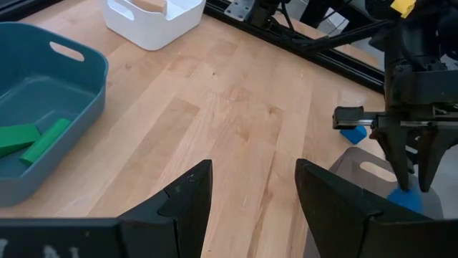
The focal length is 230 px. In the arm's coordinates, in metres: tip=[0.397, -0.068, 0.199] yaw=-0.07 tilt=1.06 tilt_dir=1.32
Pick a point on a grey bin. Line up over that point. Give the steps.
Grey bin: pixel (372, 182)
Where the gripper would land: (186, 256)
Gap right in the image ~ 0.256 m
Gap up in the image ~ 0.104 m
Image right, in the arm's axes = (cos(yaw), sin(yaw)) = (cos(-0.07), sin(-0.07)) = (0.998, -0.070)
Image up, in the arm's axes = (-sin(yaw), cos(yaw)) = (0.070, 0.998)
Move = gap right * image right + gap up * image up = 0.256 * (0.998, -0.070) + 0.104 * (0.070, 0.998) = (0.263, 0.086) m
New position = tip + move = (0.397, -0.068) + (0.263, 0.086) = (0.660, 0.018) m
Length of the move = sqrt(0.263**2 + 0.086**2) = 0.277 m
Lined up before moving (within 0.02 m)? 0.277 >= 0.02, so no
